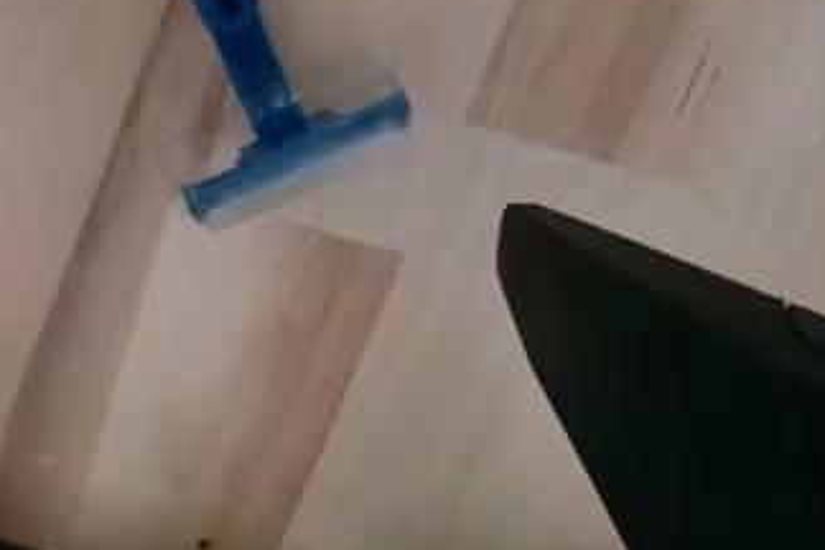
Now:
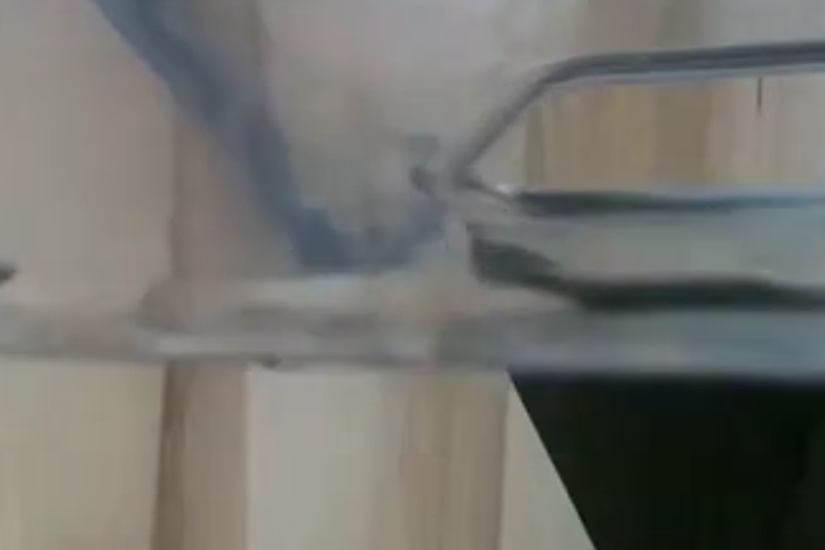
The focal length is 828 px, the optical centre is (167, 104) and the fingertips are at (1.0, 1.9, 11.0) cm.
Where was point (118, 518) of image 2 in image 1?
[16, 304]
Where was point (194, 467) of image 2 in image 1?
[93, 293]
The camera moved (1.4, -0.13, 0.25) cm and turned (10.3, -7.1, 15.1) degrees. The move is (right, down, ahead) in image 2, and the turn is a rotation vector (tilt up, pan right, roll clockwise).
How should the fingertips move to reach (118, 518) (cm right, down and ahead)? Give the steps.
Match in image 1: (16, 304)
Lens distortion: small
With the camera's turn undone = (16, 304) rotated by (-10.3, 7.1, -15.1) degrees = (193, 487)
Shift in x = 193 - 118 = 75 px
Pixels from centre = 193 - 167 = 26 px
Depth = (focal length · move right - pixels from centre · move ahead) / shift = (828 · 1.4 - 26 · 0.25) / 75 = (1159.2 - 6.5) / 75 = 1152.7 / 75 = 15.4 cm
Right of the camera = (x - centre x) · depth / focal length = (118 - 167) · 15.4 / 828 = -0.9 cm
Down from the camera = (y - centre y) · depth / focal length = (518 - 104) · 15.4 / 828 = 7.7 cm
From the fingertips = (right, down, depth) - fingertips = (-0.9, 7.7, 15.4) - (1.0, 1.9, 11.0) = (-1.9, 5.8, 4.4) cm
Is that point where the fingertips would close? no
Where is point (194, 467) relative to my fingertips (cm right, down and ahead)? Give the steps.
Match in image 1: (93, 293)
Lens distortion: small
With the camera's turn undone = (93, 293) rotated by (-10.3, 7.1, -15.1) degrees = (269, 457)
Shift in x = 269 - 194 = 75 px
Pixels from centre = 269 - 167 = 102 px
Depth = (focal length · move right - pixels from centre · move ahead) / shift = (828 · 1.4 - 102 · 0.25) / 75 = (1159.2 - 25.5) / 75 = 1133.7 / 75 = 15.1 cm
Right of the camera = (x - centre x) · depth / focal length = (194 - 167) · 15.1 / 828 = 0.5 cm
Down from the camera = (y - centre y) · depth / focal length = (467 - 104) · 15.1 / 828 = 6.6 cm
From the fingertips = (right, down, depth) - fingertips = (0.5, 6.6, 15.1) - (1.0, 1.9, 11.0) = (-0.5, 4.7, 4.1) cm
Is that point where the fingertips would close? no
